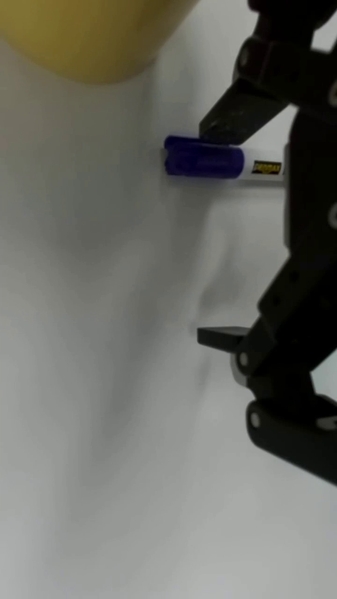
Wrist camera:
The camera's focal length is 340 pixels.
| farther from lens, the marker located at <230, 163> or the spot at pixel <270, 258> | spot at pixel <270, 258> |
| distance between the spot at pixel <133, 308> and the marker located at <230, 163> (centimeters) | 8 |
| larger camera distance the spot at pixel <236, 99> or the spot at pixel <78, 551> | spot at pixel <78, 551> |
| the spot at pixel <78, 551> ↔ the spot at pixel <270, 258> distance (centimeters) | 18 |
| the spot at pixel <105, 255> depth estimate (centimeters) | 15 |
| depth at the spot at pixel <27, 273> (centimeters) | 14 |
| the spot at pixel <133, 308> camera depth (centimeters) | 16 |
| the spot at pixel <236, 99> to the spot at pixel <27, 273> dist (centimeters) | 10 |
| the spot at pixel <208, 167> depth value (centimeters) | 16 |
